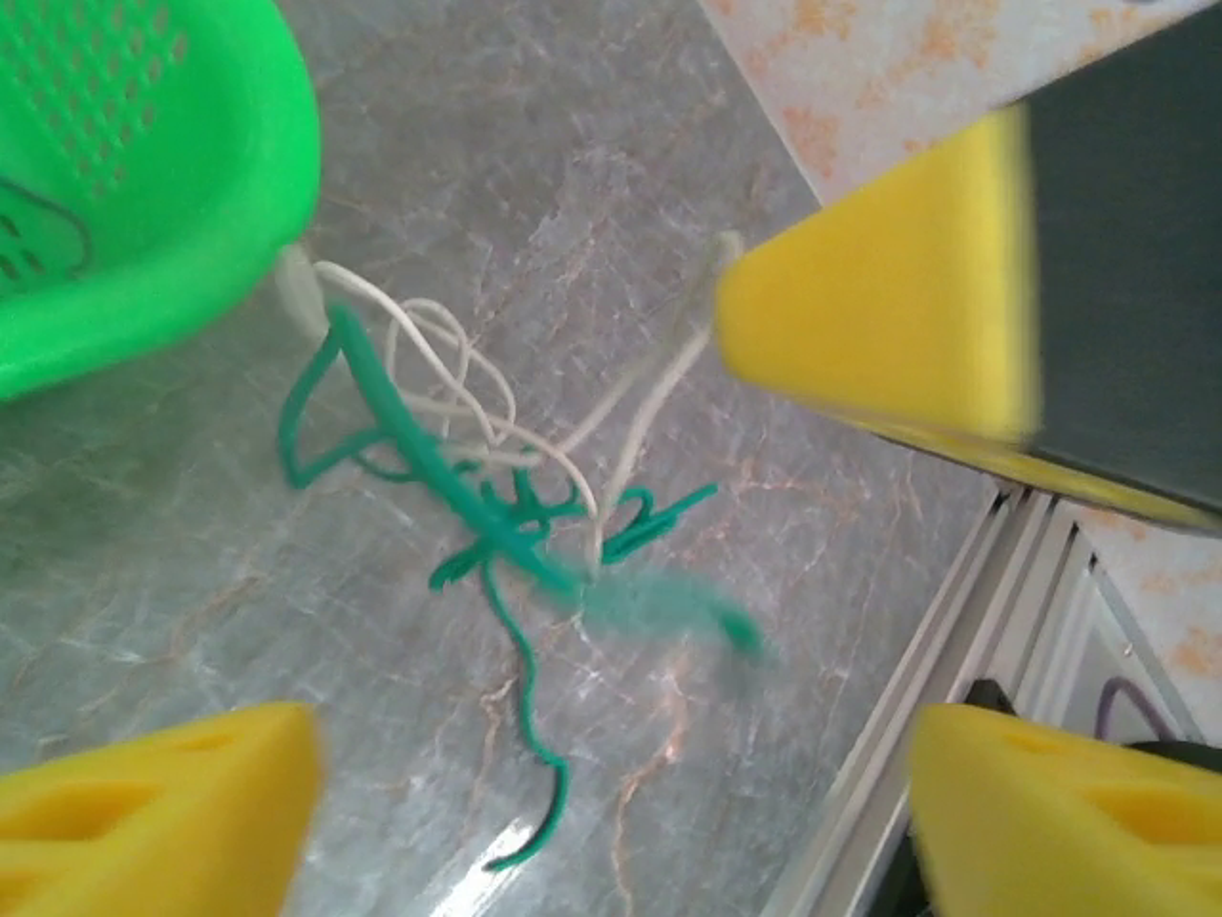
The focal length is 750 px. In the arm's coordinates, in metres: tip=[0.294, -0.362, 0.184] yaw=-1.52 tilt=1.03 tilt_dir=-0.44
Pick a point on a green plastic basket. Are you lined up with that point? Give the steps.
Green plastic basket: pixel (159, 119)
Going straight down, the gripper lands at: (274, 766)
Error right in the image ≈ -0.068 m
Error up in the image ≈ 0.147 m
Image right, in the arm's axes = (cos(yaw), sin(yaw)) = (cos(-1.52), sin(-1.52)) = (0.051, -0.999)
Image up, in the arm's axes = (-sin(yaw), cos(yaw)) = (0.999, 0.051)
Move = error right × image right + error up × image up = -0.068 × (0.051, -0.999) + 0.147 × (0.999, 0.051) = (0.143, 0.075) m
New position = tip + move = (0.294, -0.362) + (0.143, 0.075) = (0.437, -0.287) m
Length of the move = √(0.143² + 0.075²) = 0.161 m
Lined up (within 0.02 m)? 0.161 ≥ 0.02, so no
